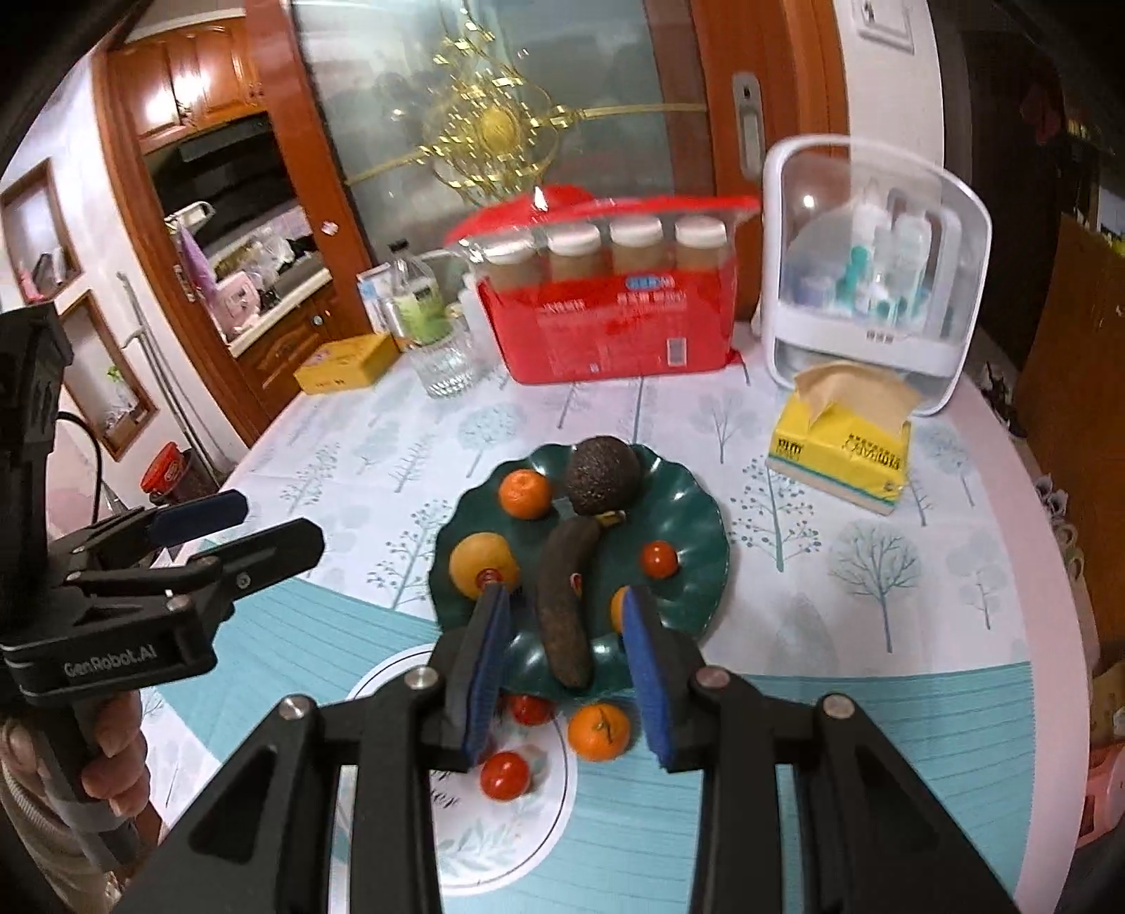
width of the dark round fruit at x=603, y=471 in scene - 64 millimetres.
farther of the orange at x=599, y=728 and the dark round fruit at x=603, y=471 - The dark round fruit.
